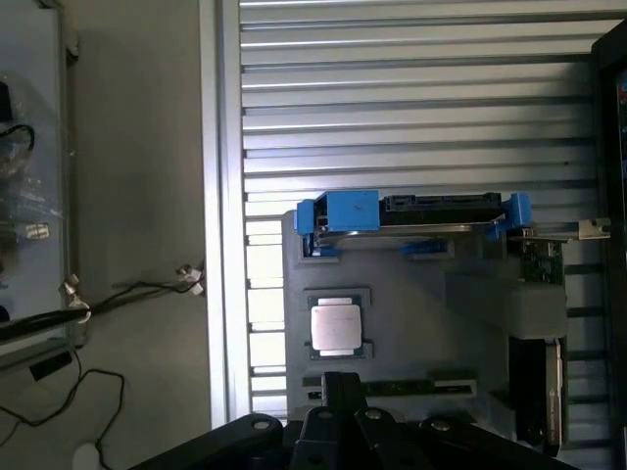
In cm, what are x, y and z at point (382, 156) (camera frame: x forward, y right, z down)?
(35.4, 6.4, -7.6)

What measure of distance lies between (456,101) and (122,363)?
1.161 metres

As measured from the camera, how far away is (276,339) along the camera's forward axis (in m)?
0.343

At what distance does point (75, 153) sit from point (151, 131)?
234 mm

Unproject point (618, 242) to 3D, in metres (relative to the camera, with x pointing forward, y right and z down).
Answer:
(0.332, 0.266, 0.003)

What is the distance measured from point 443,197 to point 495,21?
268 millimetres

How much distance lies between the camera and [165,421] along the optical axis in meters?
1.123

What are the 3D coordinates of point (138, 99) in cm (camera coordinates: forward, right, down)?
(116.7, -53.2, -42.8)

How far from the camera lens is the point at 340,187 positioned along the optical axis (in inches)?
13.91

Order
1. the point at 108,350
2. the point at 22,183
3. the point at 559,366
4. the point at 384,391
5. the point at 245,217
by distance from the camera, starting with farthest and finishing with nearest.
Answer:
1. the point at 108,350
2. the point at 22,183
3. the point at 245,217
4. the point at 384,391
5. the point at 559,366

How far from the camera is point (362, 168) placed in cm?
35.3

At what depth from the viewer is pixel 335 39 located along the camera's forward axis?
0.358 meters

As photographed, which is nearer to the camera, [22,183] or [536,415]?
[536,415]

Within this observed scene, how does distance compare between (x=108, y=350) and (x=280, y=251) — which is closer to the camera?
(x=280, y=251)

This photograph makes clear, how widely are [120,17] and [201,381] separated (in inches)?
44.94

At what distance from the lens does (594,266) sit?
1.140 ft

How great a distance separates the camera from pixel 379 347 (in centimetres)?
33.5

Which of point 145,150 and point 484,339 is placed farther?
point 145,150

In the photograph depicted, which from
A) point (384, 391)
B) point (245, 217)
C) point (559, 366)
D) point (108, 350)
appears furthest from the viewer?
point (108, 350)

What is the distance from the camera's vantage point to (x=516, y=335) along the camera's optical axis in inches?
8.09

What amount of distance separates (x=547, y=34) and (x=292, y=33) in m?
0.238

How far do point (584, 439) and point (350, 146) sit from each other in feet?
1.109

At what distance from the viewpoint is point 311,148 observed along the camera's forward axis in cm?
35.4
